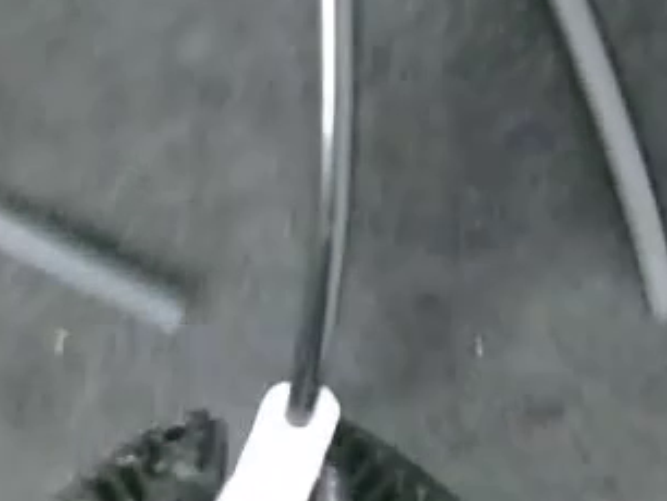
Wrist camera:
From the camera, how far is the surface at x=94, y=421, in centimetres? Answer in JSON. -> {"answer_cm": 15.9}
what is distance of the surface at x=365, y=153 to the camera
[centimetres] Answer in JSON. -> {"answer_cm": 13.0}
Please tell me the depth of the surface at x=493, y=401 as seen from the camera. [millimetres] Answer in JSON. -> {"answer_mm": 155}
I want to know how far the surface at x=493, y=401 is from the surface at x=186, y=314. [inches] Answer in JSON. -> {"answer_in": 2.0}
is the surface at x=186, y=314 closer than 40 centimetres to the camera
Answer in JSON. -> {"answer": true}
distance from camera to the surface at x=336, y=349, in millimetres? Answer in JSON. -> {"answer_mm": 149}
